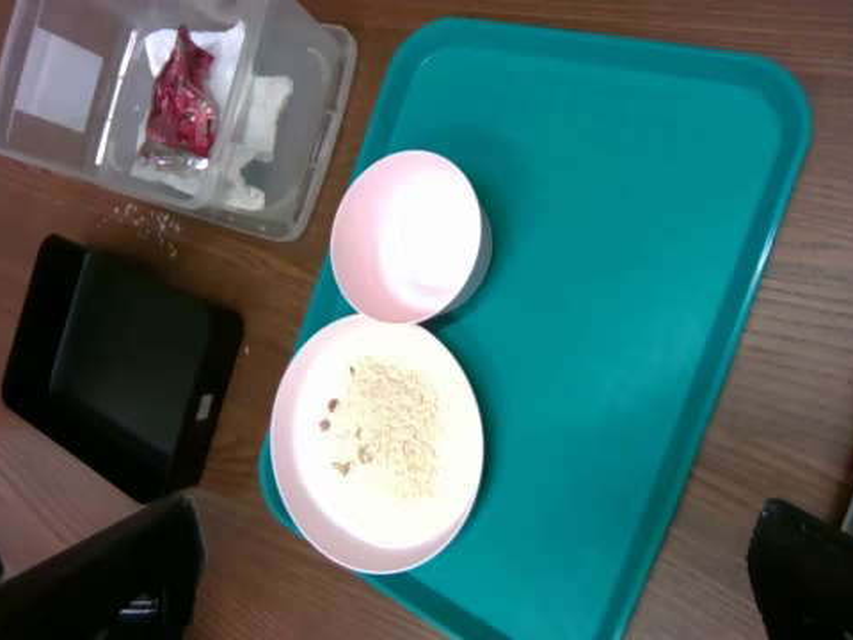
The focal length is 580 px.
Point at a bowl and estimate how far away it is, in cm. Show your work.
Pixel: (413, 239)
Edges: (379, 161), (434, 315)
Apparent size = sqrt((434 - 379)**2 + (315 - 161)**2) = 164 px
Actual size ~ 11.3 cm
Distance = focal length * actual size / apparent size = 580 * 11.3 / 164 = 40.0 cm
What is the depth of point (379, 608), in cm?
42.5
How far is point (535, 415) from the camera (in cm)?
38.7
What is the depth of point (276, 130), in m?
0.49
